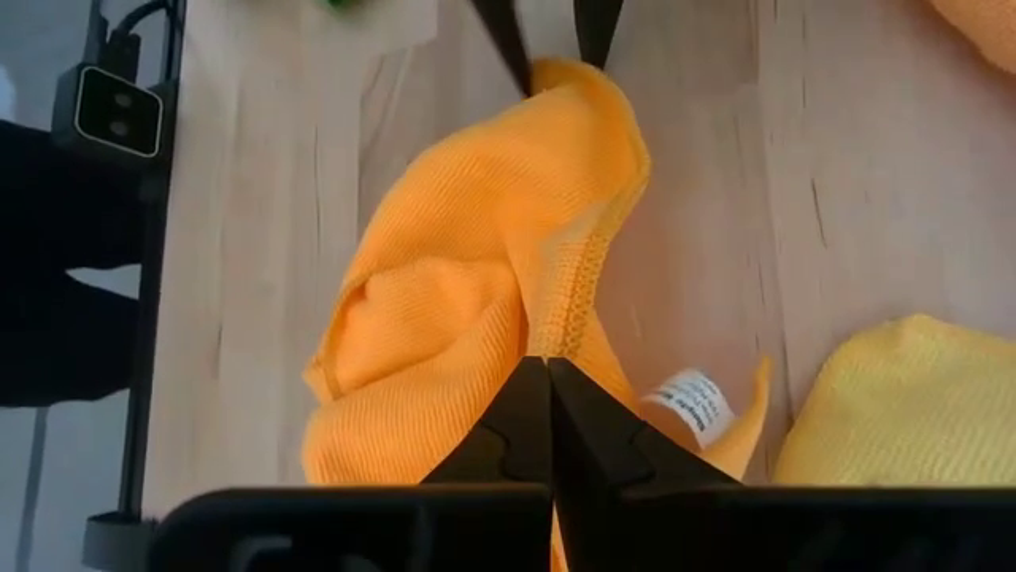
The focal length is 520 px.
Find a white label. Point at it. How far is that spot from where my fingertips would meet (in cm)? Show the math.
Where the fingertips would meet: at (556, 376), depth ≈ 10.9 cm
White label: at (689, 394), depth ≈ 15.8 cm
Ahead = object depth - fingertip depth = 15.8 - 10.9 = 4.9 cm
Right of the fingertips ≈ 4.6 cm
Down from the fingertips ≈ 1.4 cm
Straight-line distance = √(ahead² + right² + down²) = √(4.9² + 4.6² + 1.4²) = 6.9 cm
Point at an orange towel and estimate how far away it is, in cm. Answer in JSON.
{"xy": [986, 32], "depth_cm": 15.9}
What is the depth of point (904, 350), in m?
0.161
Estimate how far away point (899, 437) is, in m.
0.156
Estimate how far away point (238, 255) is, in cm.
29.1
